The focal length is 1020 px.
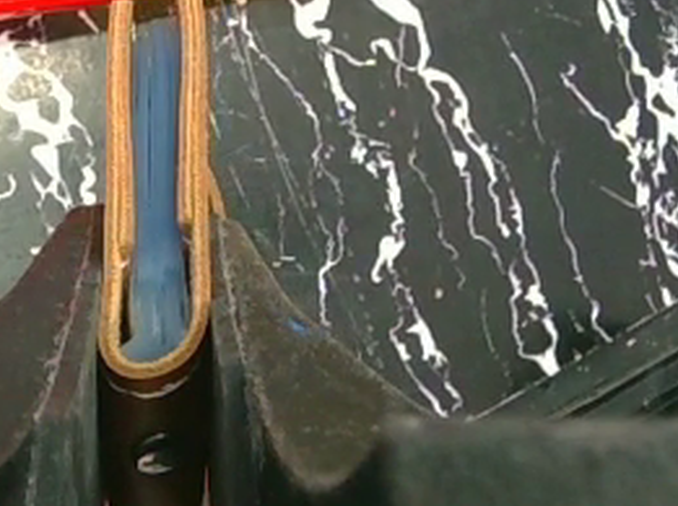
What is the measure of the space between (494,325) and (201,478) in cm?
35.1

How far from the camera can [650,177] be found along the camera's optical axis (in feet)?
1.72

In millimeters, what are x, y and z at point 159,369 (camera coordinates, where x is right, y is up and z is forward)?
(-18, -12, 104)

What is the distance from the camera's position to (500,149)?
1.536 ft

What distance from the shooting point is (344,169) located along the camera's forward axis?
1.372 ft

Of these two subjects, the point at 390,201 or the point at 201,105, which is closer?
the point at 201,105

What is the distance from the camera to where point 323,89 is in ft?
1.36

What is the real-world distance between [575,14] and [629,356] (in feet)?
0.53

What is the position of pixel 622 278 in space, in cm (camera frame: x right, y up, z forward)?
(12.9, -1.0, 50.4)

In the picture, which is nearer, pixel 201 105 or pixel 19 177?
pixel 201 105

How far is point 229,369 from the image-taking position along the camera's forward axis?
0.297 ft

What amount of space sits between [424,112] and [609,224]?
0.378 feet

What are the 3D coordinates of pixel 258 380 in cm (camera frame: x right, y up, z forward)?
(-0.7, -1.0, 8.7)

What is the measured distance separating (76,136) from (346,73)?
124 mm

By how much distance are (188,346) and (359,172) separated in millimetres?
321

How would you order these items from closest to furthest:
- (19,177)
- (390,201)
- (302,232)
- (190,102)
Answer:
(190,102)
(19,177)
(302,232)
(390,201)

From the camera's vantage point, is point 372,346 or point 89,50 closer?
point 89,50

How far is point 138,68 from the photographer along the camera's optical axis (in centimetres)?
13.6

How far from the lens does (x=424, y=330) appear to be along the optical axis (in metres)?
0.43

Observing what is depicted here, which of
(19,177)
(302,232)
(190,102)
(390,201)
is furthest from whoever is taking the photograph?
(390,201)

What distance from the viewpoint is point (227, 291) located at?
0.361ft

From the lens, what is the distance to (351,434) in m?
0.08
